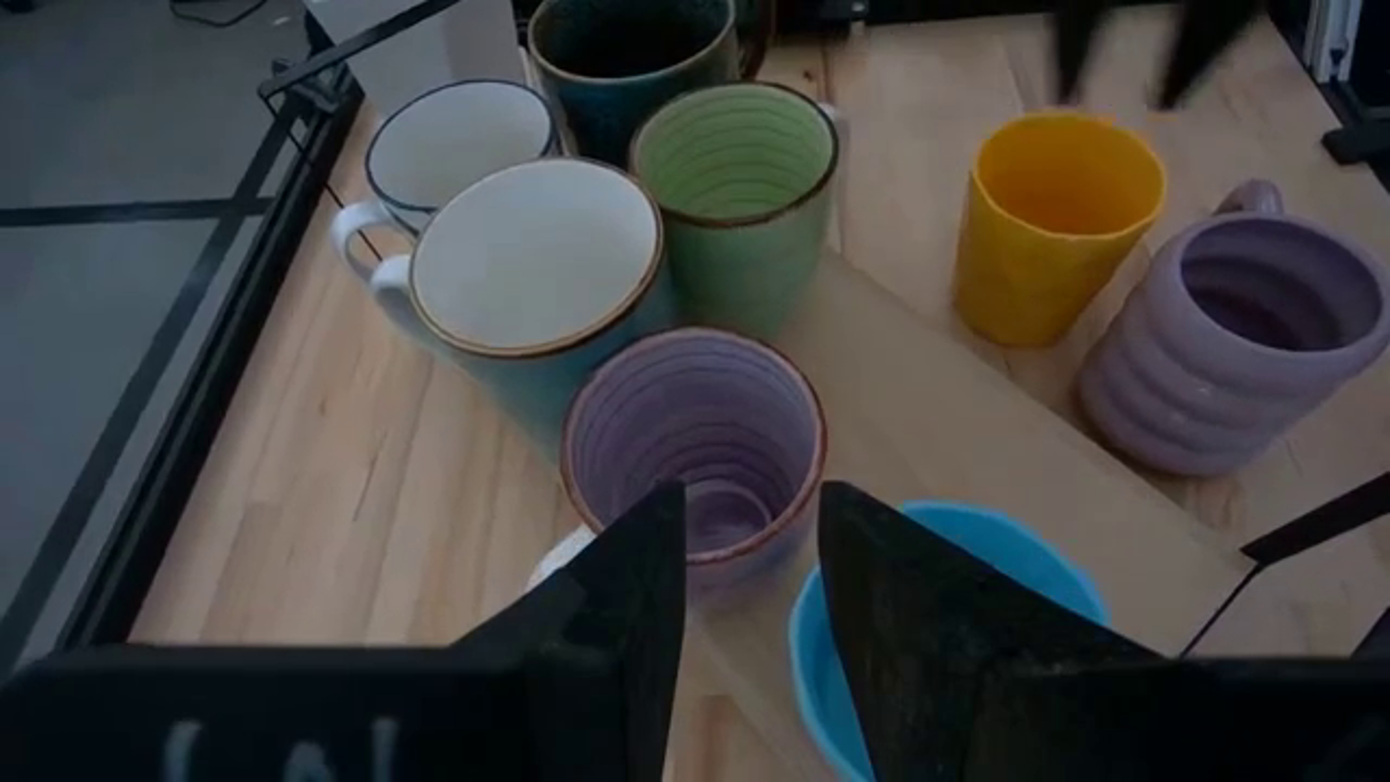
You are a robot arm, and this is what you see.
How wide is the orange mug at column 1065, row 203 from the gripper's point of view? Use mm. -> I'd put it at 84mm.
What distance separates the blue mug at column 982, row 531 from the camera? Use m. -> It's 0.209m away.
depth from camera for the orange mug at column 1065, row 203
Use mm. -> Roughly 387mm.
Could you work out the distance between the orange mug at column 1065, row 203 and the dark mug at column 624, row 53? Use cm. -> approx 25.2cm
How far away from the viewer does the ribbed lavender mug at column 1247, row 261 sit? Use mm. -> 313mm.
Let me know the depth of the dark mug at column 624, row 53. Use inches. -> Estimated at 14.1in.
